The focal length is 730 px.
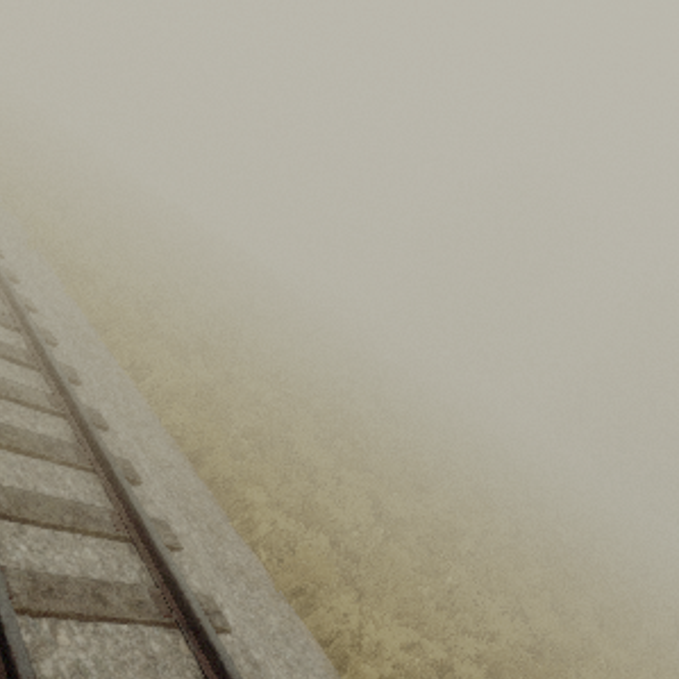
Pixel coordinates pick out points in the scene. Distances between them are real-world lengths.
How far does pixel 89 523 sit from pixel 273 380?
36.9 feet

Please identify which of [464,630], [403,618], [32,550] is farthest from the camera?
[464,630]

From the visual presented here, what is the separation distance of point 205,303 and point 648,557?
21686 mm

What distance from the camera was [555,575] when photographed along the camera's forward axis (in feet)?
49.8

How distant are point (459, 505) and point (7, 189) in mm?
12393

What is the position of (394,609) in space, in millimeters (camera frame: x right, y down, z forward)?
(715, 3531, 8967)

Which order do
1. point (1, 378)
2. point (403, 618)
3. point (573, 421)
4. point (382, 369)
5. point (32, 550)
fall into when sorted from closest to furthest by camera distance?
point (32, 550)
point (1, 378)
point (403, 618)
point (382, 369)
point (573, 421)

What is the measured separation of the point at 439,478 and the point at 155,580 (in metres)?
13.8

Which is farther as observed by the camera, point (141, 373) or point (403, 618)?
point (141, 373)

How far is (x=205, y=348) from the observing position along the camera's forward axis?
15.8 metres

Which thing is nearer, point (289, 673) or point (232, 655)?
point (232, 655)

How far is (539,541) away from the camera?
1890cm

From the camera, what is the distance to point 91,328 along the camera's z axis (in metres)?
12.2

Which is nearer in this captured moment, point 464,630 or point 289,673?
point 289,673

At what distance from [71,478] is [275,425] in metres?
7.00

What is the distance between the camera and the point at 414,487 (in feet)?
53.8

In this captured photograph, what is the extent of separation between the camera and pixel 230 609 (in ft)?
19.7

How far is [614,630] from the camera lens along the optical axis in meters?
14.5

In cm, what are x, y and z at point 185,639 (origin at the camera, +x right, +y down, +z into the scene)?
(-115, 225, 511)

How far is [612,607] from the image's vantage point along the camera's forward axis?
53.2ft
